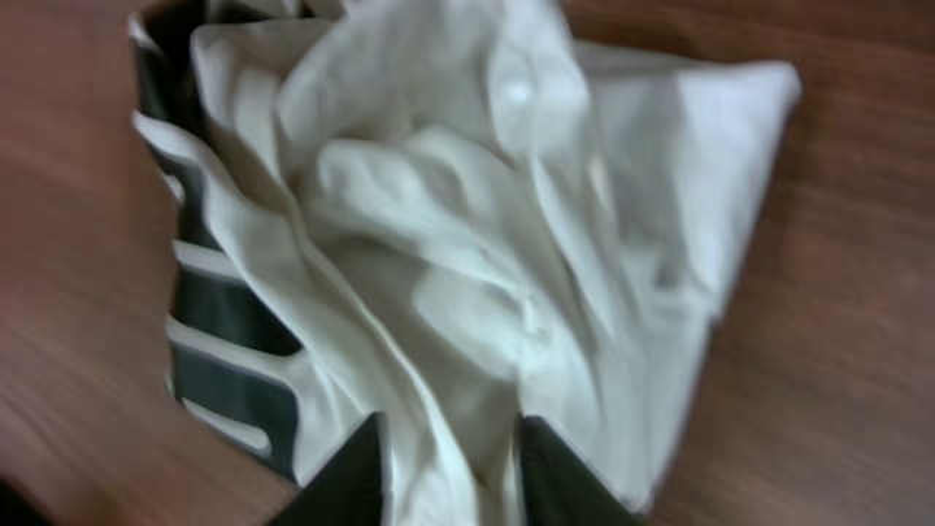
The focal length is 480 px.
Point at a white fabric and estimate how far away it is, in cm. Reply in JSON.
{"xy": [485, 184], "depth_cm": 13.9}
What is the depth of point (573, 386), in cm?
13.6
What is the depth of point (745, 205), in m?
0.130
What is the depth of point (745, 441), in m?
0.164
